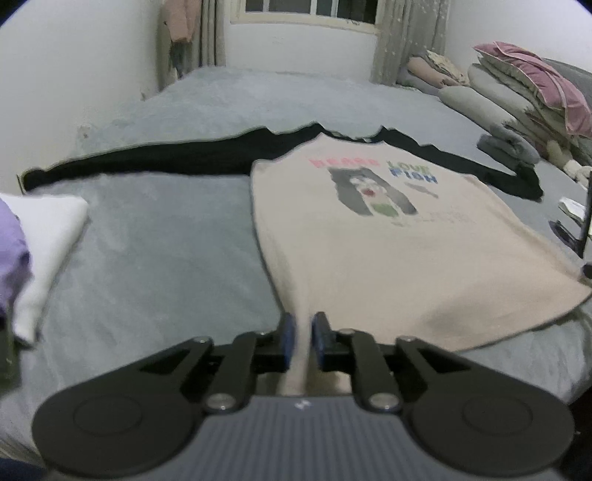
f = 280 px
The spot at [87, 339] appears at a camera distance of 13cm.
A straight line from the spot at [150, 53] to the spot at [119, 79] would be 60cm long.
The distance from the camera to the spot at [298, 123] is 52cm.
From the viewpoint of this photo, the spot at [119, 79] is 124cm away.
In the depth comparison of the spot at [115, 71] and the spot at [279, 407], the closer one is the spot at [279, 407].
